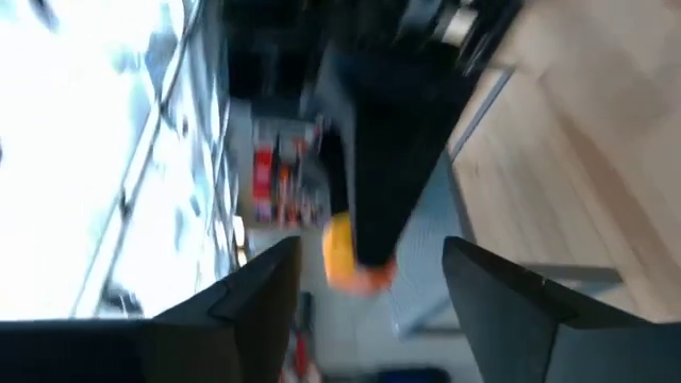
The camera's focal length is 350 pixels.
Question: Depth to the spot at (97,128), please.
Options: 3101 millimeters | 5492 millimeters | 989 millimeters | 1751 millimeters
Answer: 3101 millimeters

Question: Hey, which is nearer the camera, the spot at (661,320) or the spot at (598,201)?
Options: the spot at (598,201) | the spot at (661,320)
Answer: the spot at (661,320)

Question: Not the pixel distance, the real one: how far is the spot at (102,204) from the spot at (598,201)?
Options: 3666 millimeters | 2537 millimeters
Answer: 3666 millimeters

Question: Check the photo: how much farther is the spot at (102,204) than the spot at (494,330)?
Options: 1904 millimeters | 3007 millimeters
Answer: 3007 millimeters

Question: How far away does the spot at (464,327) sit from the point where this was shot?
Options: 92 millimeters | 56 millimeters | 34 millimeters
Answer: 92 millimeters

Question: what depth is the spot at (47,106) at
Options: 2761 millimeters | 776 millimeters | 1809 millimeters | 1185 millimeters
Answer: 2761 millimeters

